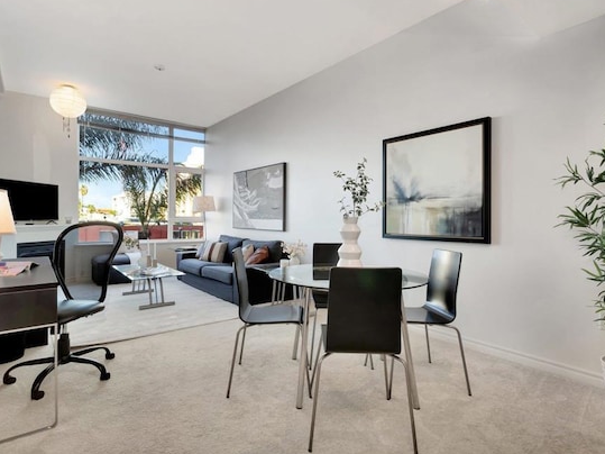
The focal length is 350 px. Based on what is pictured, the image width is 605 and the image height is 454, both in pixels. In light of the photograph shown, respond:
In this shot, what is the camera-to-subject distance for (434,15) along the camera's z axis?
3306 millimetres

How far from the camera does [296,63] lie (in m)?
4.29

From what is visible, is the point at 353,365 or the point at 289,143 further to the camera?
the point at 289,143

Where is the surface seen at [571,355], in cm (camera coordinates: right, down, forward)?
(188, 90, 254)

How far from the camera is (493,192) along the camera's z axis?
116 inches

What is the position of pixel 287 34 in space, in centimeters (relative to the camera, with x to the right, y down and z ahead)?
(-16, -197, 361)

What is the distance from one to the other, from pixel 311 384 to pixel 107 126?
6210 millimetres

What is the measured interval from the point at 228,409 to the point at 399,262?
2241 millimetres

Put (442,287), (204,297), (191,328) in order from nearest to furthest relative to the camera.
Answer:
(442,287) → (191,328) → (204,297)

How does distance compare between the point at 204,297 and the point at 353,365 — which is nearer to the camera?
the point at 353,365

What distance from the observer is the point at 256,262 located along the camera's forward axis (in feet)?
15.2

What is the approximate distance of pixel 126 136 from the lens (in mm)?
6587

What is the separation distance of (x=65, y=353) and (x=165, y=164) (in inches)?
204

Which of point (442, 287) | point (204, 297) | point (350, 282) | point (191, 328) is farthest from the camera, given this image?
point (204, 297)

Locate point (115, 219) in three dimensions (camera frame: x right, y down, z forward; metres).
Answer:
(-3.52, -0.14, 6.42)

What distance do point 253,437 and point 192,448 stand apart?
0.30m

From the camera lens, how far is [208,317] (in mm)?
3873

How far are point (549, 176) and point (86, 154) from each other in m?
6.79

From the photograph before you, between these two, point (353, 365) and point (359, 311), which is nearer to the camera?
point (359, 311)

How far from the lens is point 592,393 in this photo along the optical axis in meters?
2.32

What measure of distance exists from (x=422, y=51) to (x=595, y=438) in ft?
10.4

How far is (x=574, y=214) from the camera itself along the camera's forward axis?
2.35 m

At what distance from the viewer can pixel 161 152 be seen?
7.01 metres
